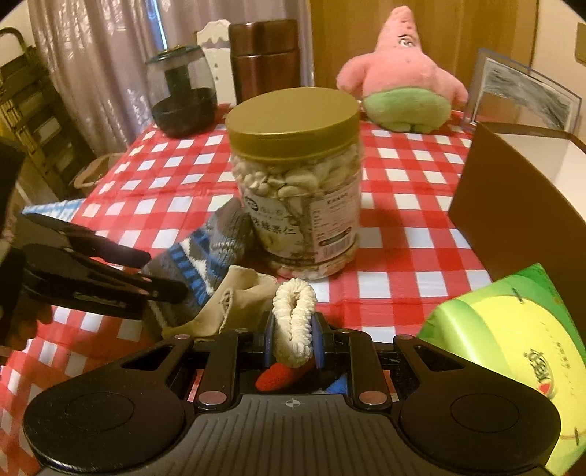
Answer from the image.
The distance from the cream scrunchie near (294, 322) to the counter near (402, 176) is 10.7 inches.
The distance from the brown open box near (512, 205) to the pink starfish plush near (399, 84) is 10.4 inches.
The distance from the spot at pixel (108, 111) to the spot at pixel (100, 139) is 11.2 inches.
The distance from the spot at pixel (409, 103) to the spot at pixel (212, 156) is 12.2 inches.
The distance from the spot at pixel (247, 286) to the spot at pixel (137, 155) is 15.1 inches.
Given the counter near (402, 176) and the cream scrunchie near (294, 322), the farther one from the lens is the counter.
